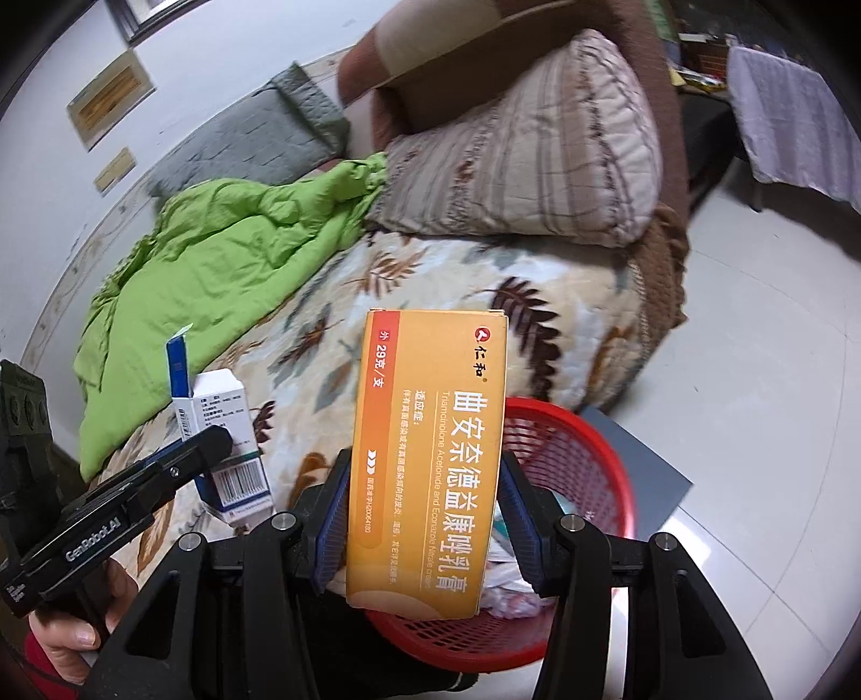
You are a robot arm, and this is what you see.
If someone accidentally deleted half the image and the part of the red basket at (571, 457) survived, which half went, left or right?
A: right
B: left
B
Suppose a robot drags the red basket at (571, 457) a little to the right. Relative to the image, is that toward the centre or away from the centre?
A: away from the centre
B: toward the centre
A
